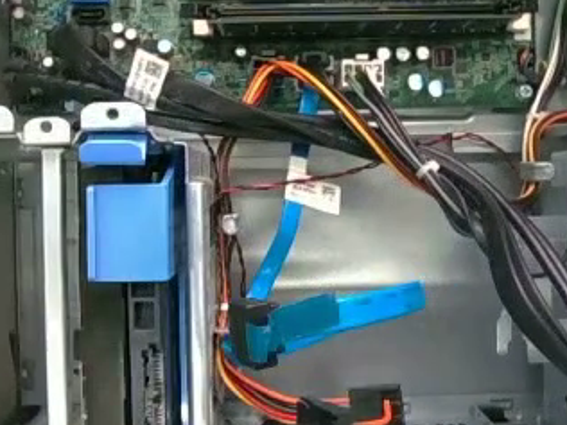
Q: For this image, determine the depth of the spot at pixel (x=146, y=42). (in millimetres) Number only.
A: 325
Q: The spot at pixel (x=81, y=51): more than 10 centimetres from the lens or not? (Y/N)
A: Y
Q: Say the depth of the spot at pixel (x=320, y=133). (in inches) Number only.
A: 10.9
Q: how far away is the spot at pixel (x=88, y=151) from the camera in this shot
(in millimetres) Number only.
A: 184
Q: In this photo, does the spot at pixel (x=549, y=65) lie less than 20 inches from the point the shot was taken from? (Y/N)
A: Y
